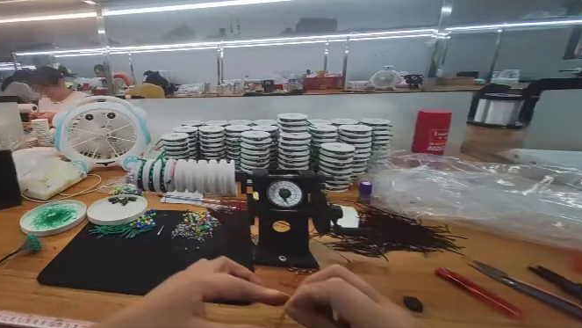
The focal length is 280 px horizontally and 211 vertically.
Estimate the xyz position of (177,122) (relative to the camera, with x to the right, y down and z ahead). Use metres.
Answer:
(-0.324, -0.152, 0.763)

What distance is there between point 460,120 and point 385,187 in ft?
1.51

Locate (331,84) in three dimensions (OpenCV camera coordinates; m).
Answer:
(0.441, -1.155, 3.242)

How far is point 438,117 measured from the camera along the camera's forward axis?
873 millimetres

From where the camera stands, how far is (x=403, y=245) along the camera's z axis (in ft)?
1.90

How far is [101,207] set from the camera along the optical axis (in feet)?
1.73

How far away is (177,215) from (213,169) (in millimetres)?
136

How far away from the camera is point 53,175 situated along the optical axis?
54.7 cm

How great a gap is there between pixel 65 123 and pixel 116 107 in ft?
0.51

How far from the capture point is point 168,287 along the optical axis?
0.723ft

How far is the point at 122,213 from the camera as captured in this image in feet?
1.70

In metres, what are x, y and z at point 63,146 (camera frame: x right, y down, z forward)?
(-0.608, -0.041, 0.616)

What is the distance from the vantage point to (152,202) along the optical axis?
57.2 cm

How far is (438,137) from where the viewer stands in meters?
0.92

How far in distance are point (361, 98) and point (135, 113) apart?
27.90 inches

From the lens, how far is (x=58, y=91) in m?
1.23
